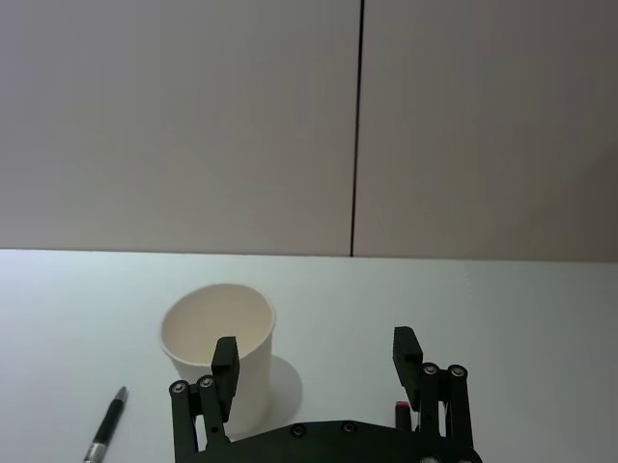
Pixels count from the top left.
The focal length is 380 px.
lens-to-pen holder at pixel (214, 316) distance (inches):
13.2
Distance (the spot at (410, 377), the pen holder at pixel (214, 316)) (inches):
8.7
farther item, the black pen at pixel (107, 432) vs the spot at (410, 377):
black pen at pixel (107, 432)
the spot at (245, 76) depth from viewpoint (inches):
16.4
